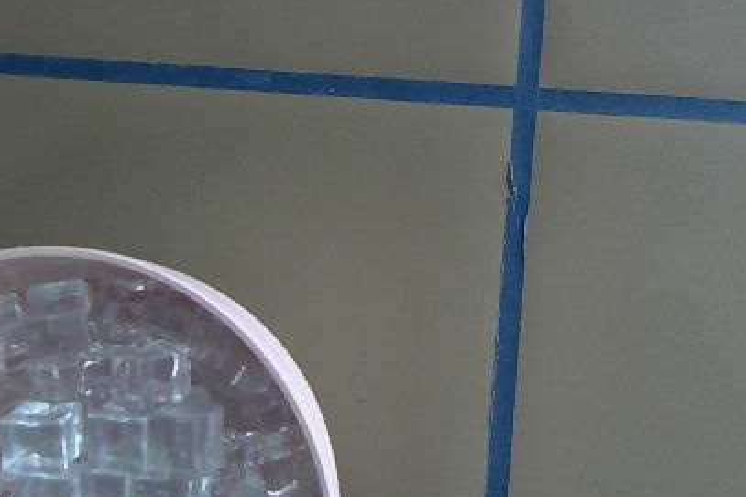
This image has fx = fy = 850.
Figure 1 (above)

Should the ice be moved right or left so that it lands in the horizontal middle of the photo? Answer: right
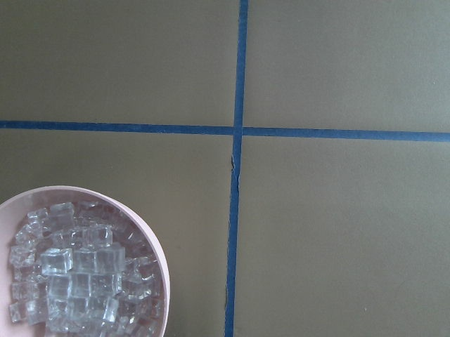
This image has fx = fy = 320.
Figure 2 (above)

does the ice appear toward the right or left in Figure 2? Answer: left
